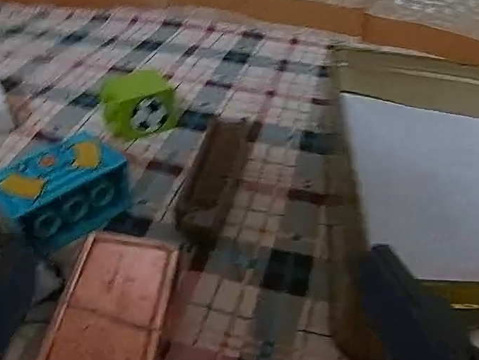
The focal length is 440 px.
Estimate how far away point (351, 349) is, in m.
0.148
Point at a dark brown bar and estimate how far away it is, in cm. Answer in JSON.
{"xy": [215, 180], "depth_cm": 22.4}
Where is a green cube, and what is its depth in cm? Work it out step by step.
Pixel: (139, 107)
Opposite edges: (130, 72), (148, 136)
Size in pixels = √((148 - 130)² + (136 - 72)²) = 66 px
Actual size ≈ 4.4 cm
Distance from the camera = focal length × actual size / size in pixels = 440 × 4.4 / 66 = 29.3 cm
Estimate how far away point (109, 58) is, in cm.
38.3
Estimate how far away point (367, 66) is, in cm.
28.6
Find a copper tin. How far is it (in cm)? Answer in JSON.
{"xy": [113, 309], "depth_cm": 15.5}
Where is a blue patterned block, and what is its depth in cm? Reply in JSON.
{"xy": [61, 189], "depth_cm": 19.2}
